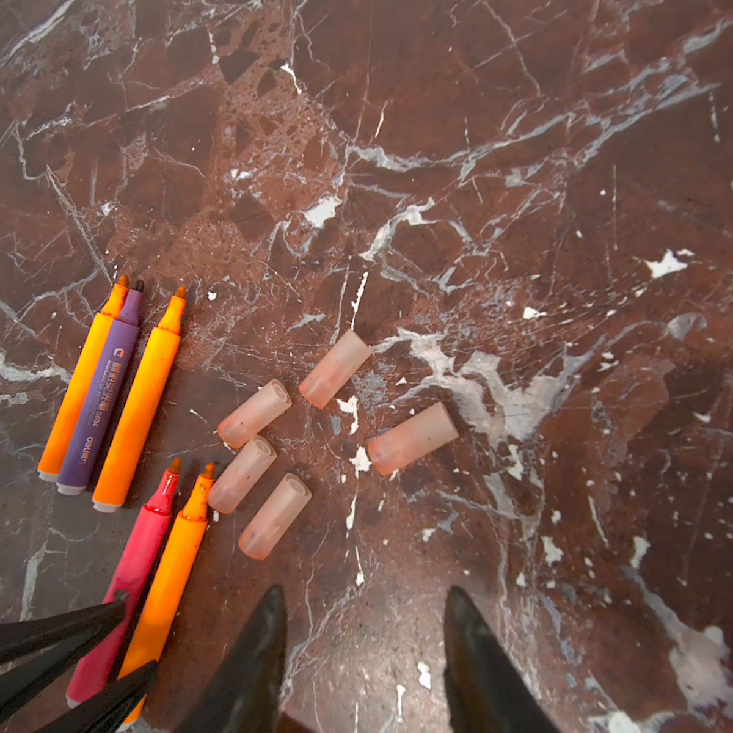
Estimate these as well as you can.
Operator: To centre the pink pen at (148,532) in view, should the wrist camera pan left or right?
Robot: Left
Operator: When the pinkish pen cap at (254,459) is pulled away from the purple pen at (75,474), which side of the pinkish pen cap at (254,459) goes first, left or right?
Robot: Right
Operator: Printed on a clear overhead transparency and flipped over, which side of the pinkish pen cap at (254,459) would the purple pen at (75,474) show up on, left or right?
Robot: Right
